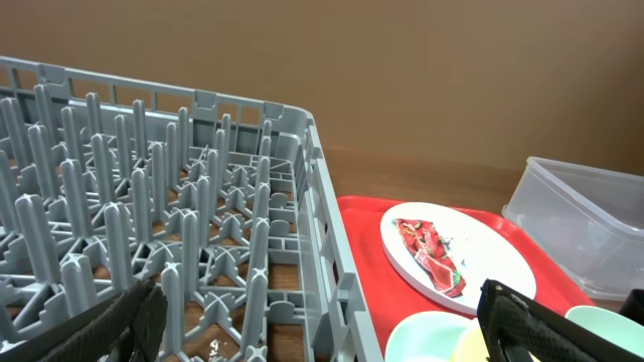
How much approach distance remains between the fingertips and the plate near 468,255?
About 25.3cm
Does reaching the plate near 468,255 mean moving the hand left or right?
Right
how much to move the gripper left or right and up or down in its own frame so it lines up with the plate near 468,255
Right by 18.2cm, down by 19.0cm
